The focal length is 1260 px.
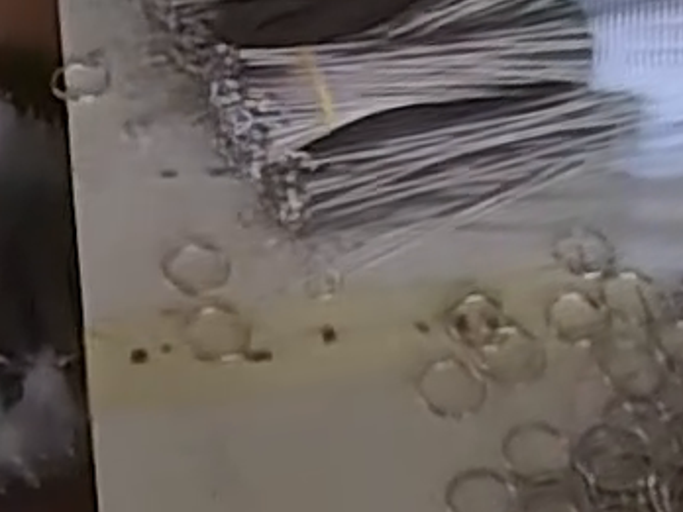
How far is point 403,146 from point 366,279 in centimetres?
6.1

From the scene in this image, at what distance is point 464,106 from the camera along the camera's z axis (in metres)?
0.50

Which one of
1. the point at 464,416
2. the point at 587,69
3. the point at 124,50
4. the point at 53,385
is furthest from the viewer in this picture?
the point at 53,385

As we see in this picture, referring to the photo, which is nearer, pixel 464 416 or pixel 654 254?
pixel 464 416

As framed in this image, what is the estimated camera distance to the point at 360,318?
46.2 centimetres

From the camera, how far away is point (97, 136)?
1.724 feet

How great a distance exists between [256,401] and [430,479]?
0.219 ft

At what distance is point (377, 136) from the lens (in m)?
0.50

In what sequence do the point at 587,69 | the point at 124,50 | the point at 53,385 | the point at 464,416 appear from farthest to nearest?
the point at 53,385 > the point at 124,50 > the point at 587,69 > the point at 464,416

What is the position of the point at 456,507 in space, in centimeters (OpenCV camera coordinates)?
(3.8, 8.2, 41.2)

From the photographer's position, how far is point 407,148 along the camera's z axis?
49.9 cm

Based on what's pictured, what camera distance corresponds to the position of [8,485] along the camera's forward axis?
0.74 metres

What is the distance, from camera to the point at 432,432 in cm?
43.2

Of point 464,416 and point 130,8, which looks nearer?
point 464,416

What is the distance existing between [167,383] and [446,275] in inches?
4.47

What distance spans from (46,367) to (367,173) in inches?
13.15

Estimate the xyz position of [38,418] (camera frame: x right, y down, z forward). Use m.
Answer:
(-0.175, 0.094, 0.748)

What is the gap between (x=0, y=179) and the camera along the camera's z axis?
31.65 inches

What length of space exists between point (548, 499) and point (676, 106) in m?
0.18

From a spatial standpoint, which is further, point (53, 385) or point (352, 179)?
point (53, 385)

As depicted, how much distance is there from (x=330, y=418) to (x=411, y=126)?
13.1 centimetres

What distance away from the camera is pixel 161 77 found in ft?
1.81

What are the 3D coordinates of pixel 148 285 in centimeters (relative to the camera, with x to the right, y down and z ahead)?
(-7.1, 1.1, 47.2)
